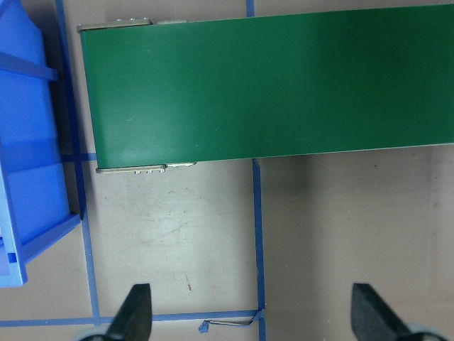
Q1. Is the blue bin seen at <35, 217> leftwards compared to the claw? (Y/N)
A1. Y

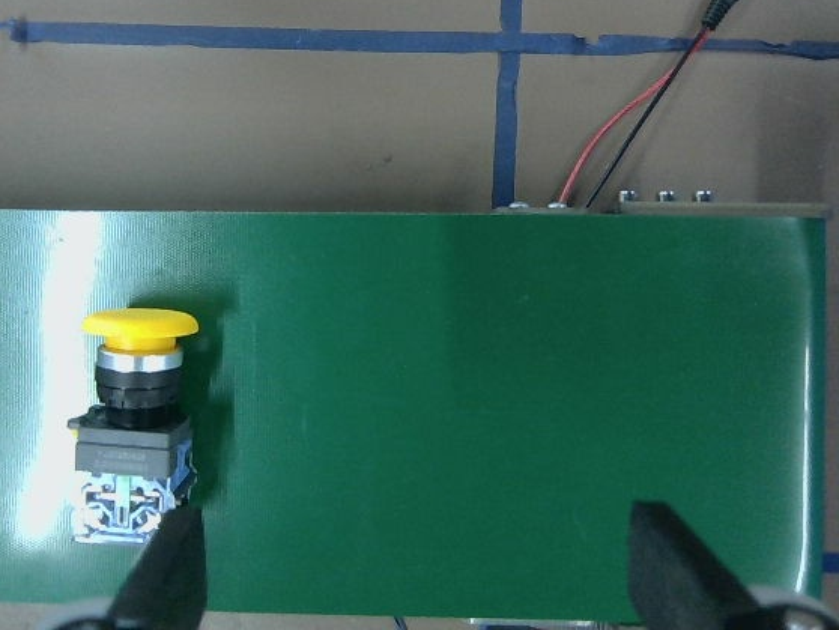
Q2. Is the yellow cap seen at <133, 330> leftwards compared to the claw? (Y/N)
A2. Y

